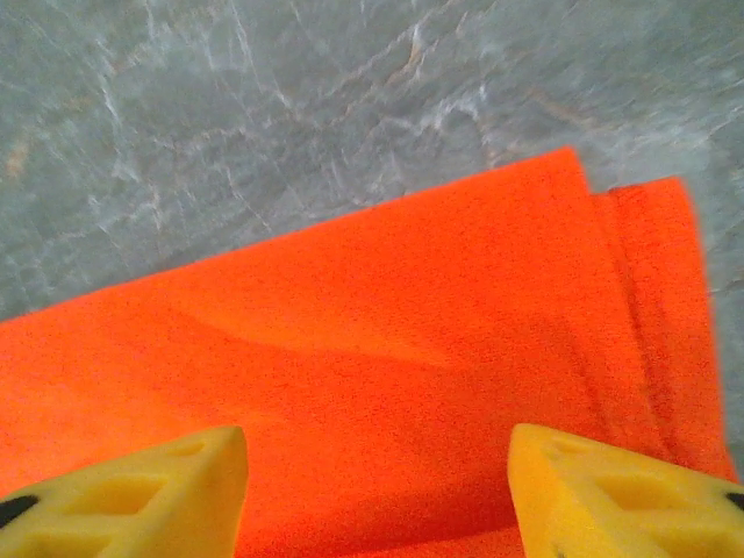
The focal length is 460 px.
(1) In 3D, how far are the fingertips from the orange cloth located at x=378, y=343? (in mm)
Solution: 56mm.
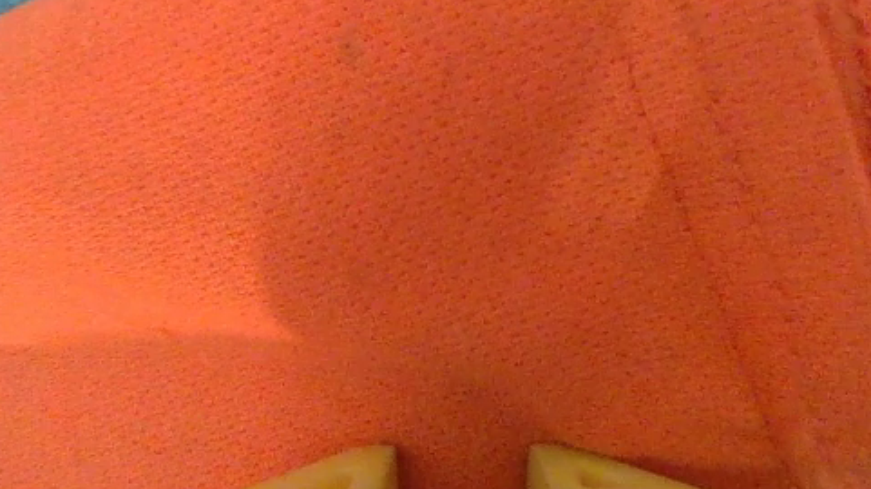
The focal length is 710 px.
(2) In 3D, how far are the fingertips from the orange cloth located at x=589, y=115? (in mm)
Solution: 50mm.
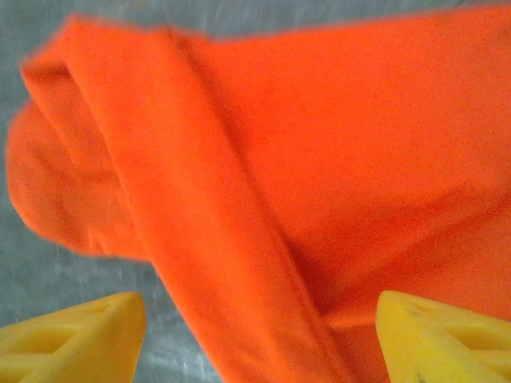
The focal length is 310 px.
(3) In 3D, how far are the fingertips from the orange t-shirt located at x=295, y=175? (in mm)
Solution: 117mm.
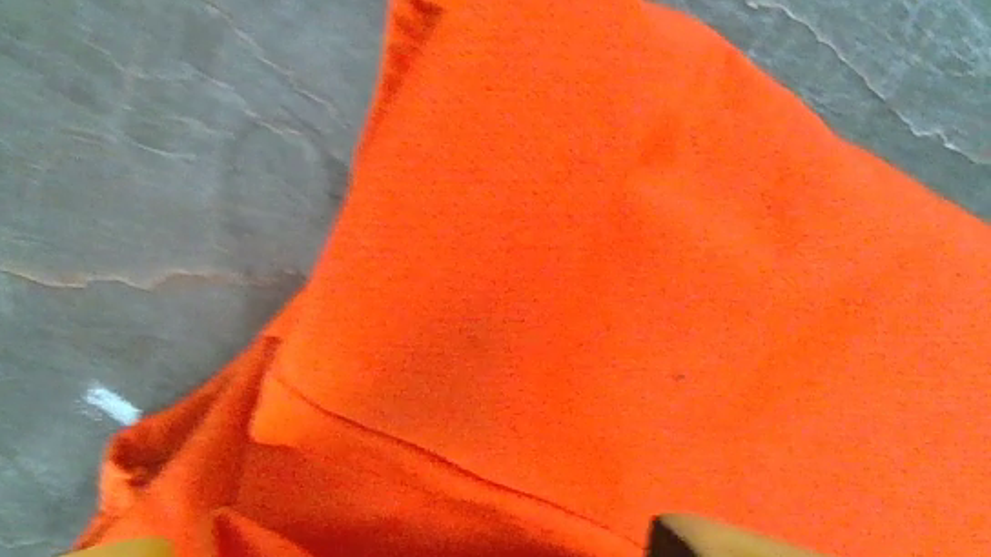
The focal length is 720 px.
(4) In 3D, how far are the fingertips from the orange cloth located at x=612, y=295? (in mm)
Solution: 83mm.
